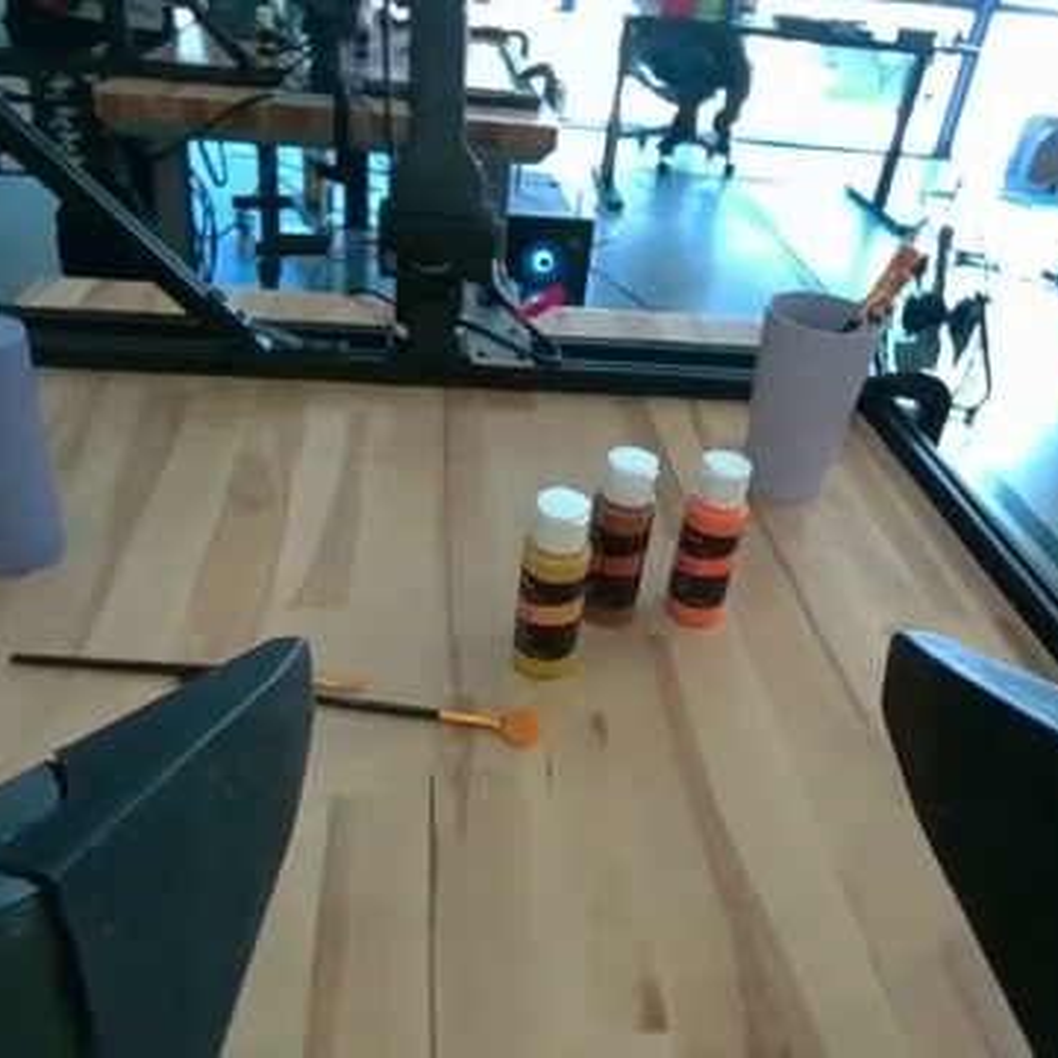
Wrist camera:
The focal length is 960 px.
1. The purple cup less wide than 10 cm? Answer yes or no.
yes
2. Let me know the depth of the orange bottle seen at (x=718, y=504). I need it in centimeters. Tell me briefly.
50.3 cm or so.
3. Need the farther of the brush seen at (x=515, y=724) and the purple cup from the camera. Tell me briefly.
The purple cup, by depth.
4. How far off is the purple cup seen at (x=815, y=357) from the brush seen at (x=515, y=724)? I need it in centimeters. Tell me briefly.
I'd say 31.0 cm.
